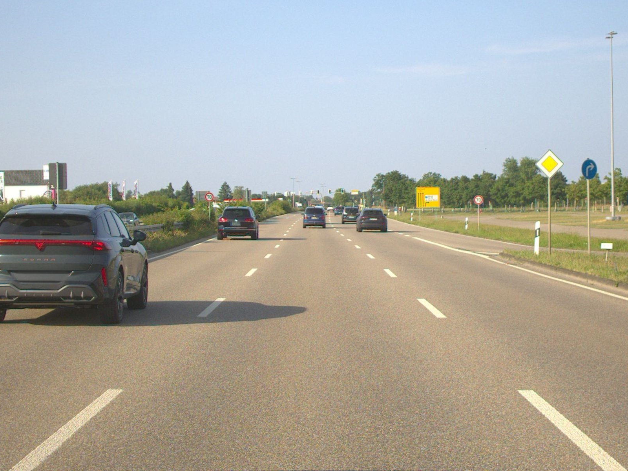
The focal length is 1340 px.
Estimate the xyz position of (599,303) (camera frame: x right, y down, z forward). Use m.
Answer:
(4.61, 1.09, 21.73)

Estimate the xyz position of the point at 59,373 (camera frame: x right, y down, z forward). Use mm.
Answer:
(-2341, 1258, 12426)

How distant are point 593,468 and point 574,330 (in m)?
9.36

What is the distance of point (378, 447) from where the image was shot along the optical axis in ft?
27.9

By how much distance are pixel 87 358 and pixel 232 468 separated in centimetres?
604

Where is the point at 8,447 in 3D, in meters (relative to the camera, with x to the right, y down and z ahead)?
(-1.92, 1.32, 8.49)

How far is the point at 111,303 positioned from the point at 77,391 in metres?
5.26

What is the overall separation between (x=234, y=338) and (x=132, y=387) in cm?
438

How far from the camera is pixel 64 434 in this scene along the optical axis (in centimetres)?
905

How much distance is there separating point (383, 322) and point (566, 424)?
8511 mm

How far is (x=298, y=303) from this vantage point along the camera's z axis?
69.7 feet

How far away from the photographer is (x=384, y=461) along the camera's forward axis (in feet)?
26.7

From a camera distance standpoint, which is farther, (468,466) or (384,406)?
(384,406)

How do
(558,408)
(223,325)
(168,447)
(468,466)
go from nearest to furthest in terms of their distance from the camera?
1. (468,466)
2. (168,447)
3. (558,408)
4. (223,325)

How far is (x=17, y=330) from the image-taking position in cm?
1658

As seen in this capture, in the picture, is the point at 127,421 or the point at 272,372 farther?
the point at 272,372

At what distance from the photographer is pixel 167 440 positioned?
8.80 meters

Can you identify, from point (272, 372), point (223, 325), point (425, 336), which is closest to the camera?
point (272, 372)

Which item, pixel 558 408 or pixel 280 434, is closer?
pixel 280 434

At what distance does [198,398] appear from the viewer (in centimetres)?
1080

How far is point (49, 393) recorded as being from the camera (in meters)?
11.1

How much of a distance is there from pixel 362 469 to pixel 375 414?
1980 mm

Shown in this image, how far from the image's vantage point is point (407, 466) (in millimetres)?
8002
